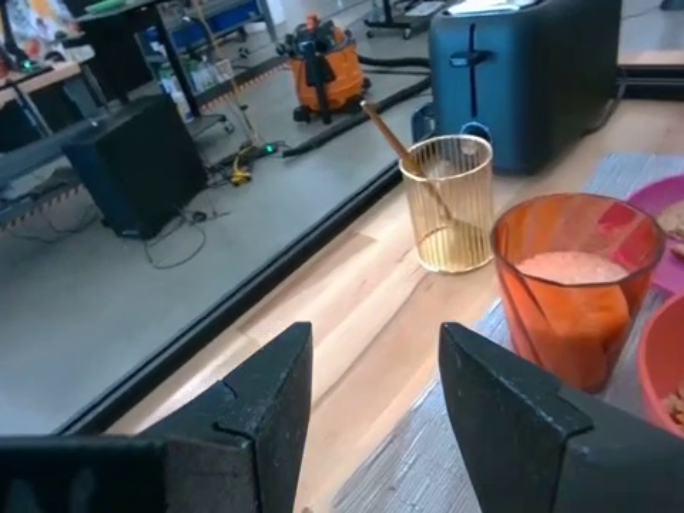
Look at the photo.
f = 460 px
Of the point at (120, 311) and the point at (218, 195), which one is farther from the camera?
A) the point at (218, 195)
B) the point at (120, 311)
A) the point at (218, 195)
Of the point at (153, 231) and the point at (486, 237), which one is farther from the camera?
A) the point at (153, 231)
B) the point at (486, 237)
A) the point at (153, 231)
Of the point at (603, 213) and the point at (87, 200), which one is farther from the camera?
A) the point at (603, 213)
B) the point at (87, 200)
B) the point at (87, 200)
